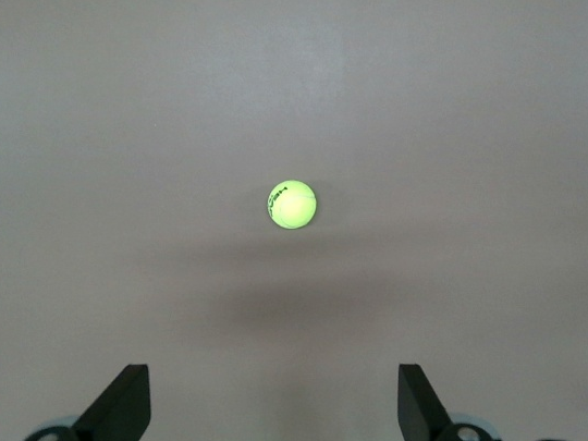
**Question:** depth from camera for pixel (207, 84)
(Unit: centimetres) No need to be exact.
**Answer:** Roughly 57 centimetres.

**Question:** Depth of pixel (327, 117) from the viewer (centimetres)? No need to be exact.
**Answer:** 57 centimetres, roughly.

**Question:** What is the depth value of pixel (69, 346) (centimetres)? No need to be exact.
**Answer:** Pixel (69, 346) sits about 65 centimetres away.

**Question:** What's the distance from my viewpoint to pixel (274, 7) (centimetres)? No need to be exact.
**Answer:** Approximately 55 centimetres.

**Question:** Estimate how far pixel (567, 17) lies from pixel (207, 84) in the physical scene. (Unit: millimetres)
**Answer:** Estimated: 487 millimetres.

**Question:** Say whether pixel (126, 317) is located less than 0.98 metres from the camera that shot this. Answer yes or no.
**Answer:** Yes.

